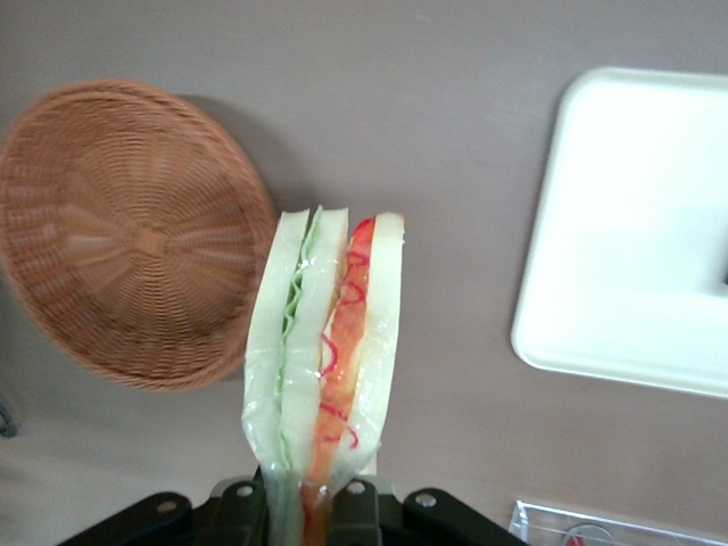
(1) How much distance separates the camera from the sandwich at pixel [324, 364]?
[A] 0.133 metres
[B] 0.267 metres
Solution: A
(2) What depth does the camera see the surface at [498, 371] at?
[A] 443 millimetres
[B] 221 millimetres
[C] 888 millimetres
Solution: A
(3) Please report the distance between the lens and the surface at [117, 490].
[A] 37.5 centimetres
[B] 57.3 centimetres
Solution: B
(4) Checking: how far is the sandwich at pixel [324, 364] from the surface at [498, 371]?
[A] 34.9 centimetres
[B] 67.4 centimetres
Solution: A
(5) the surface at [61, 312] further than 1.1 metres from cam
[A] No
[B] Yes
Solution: A
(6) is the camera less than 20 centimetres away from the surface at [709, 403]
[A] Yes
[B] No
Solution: B
